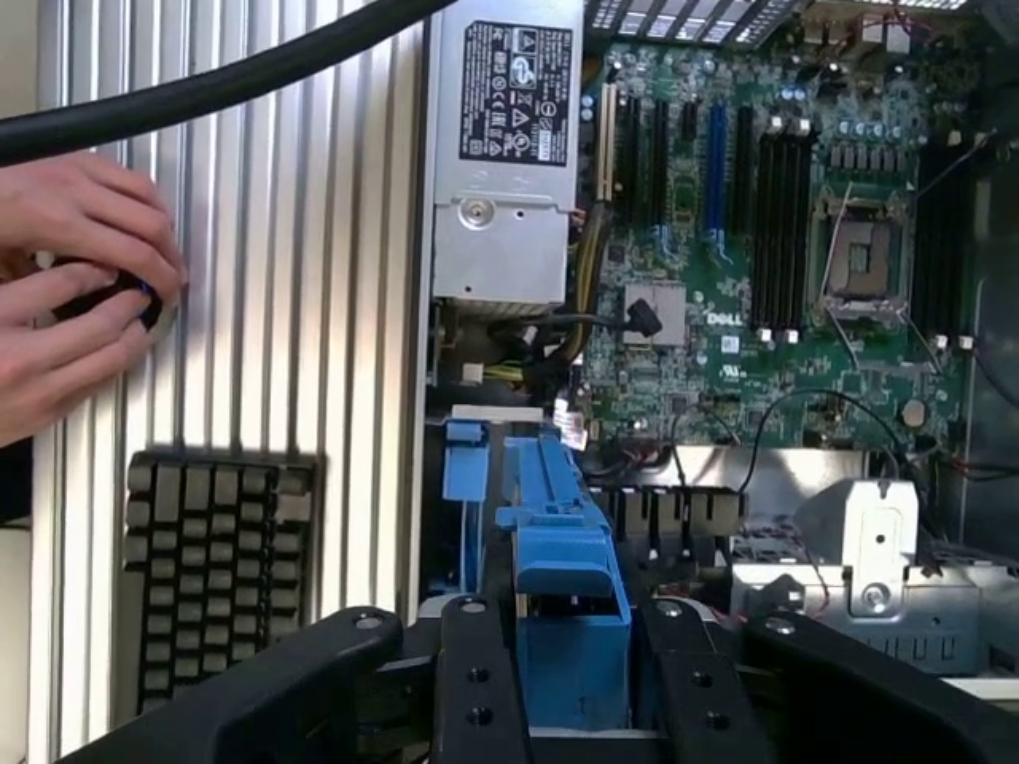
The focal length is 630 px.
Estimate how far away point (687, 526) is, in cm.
38.5
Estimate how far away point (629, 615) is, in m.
0.11
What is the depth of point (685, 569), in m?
0.38
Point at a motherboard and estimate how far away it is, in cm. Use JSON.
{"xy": [784, 206], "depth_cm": 45.6}
